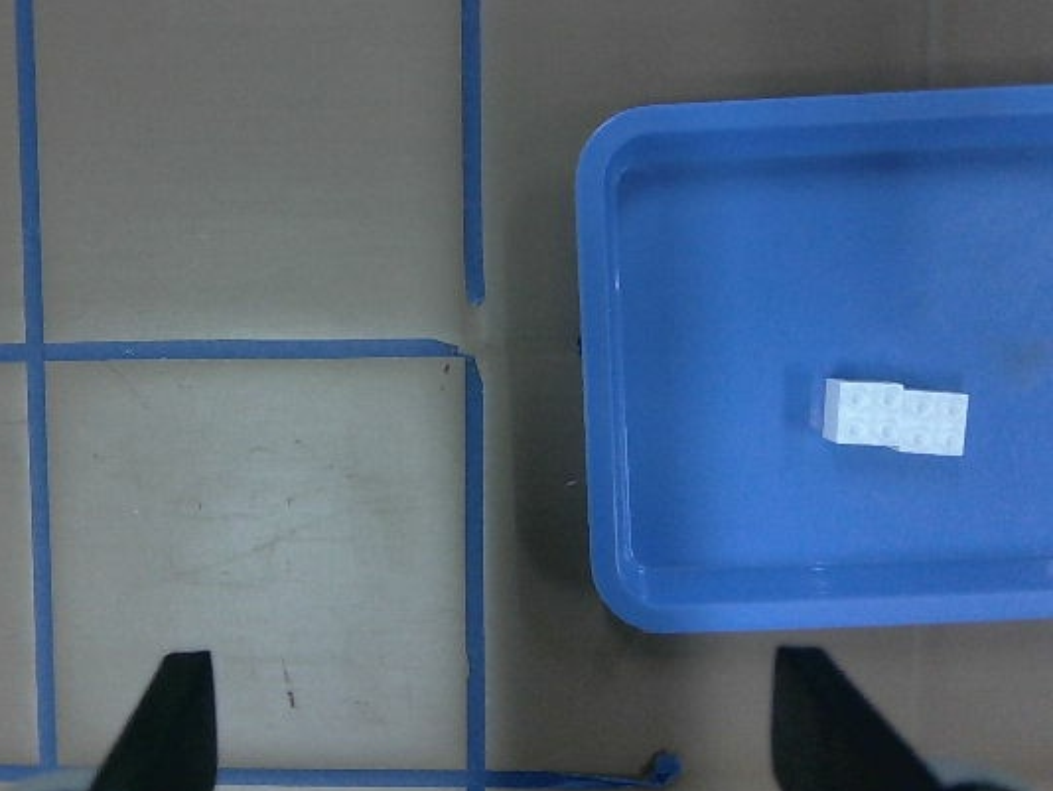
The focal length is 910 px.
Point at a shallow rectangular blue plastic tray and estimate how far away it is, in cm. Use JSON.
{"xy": [773, 247], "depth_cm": 48.3}
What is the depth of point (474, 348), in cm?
49.4
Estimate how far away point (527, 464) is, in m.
0.496
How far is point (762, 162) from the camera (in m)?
0.480
